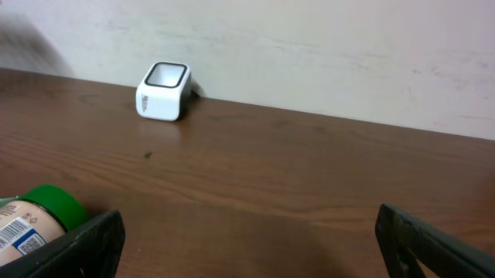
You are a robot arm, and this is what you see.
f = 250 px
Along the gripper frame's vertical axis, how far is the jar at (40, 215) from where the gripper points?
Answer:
7.7 cm down
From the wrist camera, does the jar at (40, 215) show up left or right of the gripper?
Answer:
left
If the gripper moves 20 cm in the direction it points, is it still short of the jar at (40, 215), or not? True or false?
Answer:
false
